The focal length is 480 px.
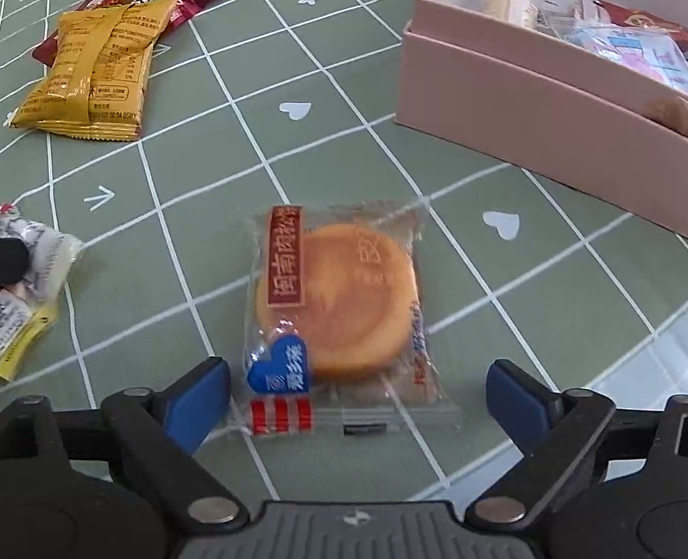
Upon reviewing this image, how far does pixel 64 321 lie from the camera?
17.4 centimetres

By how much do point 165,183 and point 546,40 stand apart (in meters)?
0.17

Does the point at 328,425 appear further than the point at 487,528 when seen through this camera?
Yes

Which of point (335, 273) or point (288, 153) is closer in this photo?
point (335, 273)

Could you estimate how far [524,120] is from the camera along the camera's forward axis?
17.9 cm

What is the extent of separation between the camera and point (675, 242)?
184mm

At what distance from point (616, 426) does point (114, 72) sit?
0.847 ft

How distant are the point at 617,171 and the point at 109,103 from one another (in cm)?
23.8

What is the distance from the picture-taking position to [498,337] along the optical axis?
0.17 m

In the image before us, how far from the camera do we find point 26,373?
163 mm

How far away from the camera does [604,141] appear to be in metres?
0.17

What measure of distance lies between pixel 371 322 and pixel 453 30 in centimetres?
11.1

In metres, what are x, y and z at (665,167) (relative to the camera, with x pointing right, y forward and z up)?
(0.129, 0.161, 0.043)

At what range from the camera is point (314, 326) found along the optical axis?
150mm

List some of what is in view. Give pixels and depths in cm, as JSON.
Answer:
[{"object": "wrapped round pastry", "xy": [341, 309], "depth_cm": 15.2}, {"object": "bench", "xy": [350, 28], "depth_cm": 25.2}, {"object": "pink box", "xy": [597, 139], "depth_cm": 16.9}]

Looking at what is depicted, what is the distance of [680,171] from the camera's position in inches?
6.23

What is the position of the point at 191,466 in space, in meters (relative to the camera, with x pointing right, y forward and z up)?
(-0.023, 0.067, -0.028)

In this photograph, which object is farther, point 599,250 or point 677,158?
point 599,250
